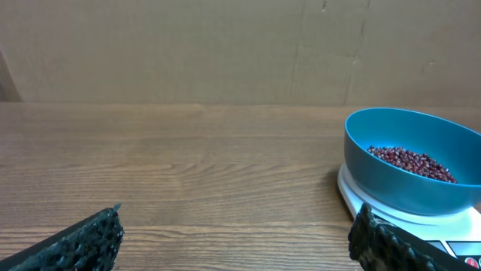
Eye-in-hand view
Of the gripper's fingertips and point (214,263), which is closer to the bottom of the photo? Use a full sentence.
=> Point (214,263) is nearer the bottom of the photo than the gripper's fingertips.
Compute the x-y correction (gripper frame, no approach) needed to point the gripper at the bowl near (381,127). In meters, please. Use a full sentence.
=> The sideways and vertical offset from the gripper's axis to the bowl near (381,127) is 0.207 m to the right and 0.075 m down.
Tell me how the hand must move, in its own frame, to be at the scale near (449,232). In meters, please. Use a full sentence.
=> The arm brings its fingertips to the scale near (449,232) by translating the gripper 0.229 m to the right, 0.139 m down and 0.122 m forward.
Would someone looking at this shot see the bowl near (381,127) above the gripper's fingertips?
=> Yes.
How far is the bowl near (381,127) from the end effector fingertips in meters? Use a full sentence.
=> From the fingertips, the distance to the bowl near (381,127) comes to 0.340 m.
